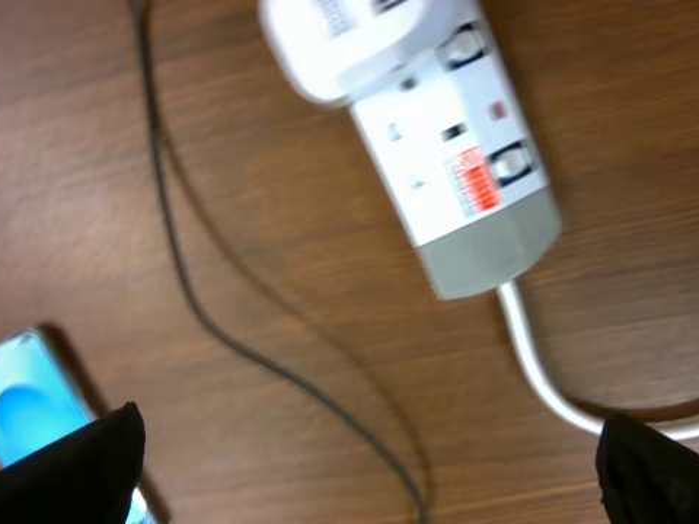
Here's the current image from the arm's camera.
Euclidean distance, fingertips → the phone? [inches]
Approximately 10 inches
